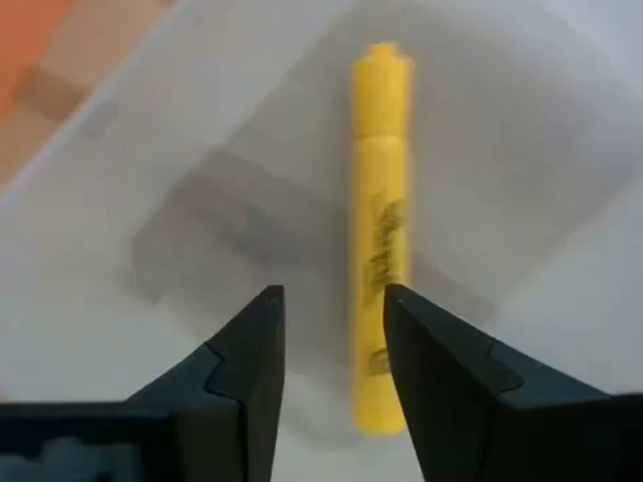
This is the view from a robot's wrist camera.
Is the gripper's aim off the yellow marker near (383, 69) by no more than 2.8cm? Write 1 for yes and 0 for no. 0
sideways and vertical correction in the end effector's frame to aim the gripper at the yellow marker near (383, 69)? 0.6in right and 2.2in up
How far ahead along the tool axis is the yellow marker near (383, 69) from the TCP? around 2.1in
